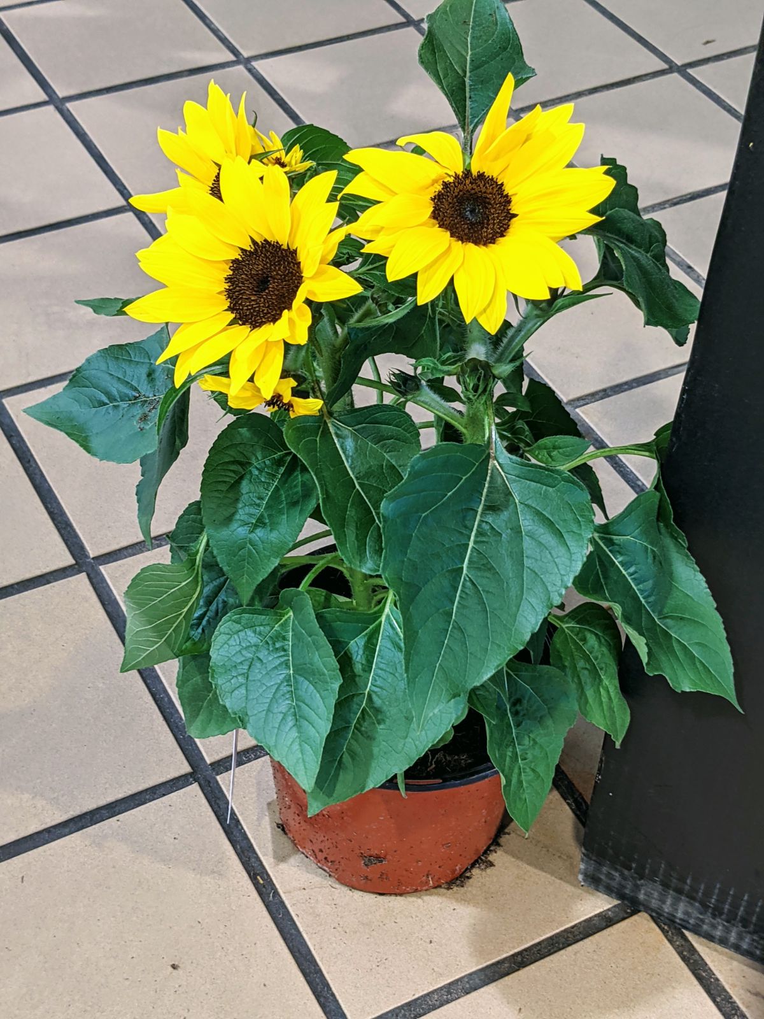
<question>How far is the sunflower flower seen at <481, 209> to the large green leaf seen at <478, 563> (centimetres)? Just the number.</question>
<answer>20</answer>
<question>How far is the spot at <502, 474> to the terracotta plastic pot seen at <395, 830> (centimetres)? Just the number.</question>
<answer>38</answer>
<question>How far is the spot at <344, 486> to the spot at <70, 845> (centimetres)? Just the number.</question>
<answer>52</answer>
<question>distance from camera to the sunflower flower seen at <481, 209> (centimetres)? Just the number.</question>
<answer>107</answer>
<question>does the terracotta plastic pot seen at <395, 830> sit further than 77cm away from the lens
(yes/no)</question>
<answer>yes</answer>
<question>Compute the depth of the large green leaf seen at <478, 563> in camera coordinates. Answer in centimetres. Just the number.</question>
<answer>112</answer>
